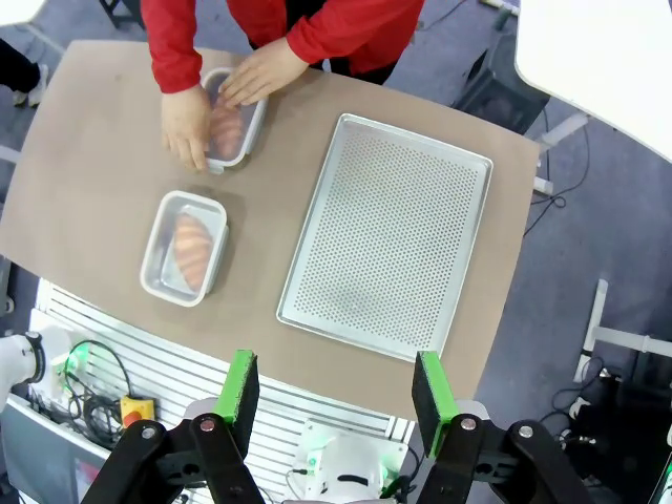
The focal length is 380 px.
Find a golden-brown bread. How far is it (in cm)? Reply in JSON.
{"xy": [190, 247], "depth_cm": 64.4}
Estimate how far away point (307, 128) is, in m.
0.698
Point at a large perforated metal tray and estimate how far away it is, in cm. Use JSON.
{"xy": [389, 236], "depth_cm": 68.4}
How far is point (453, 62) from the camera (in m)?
1.621
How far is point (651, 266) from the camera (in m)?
1.532
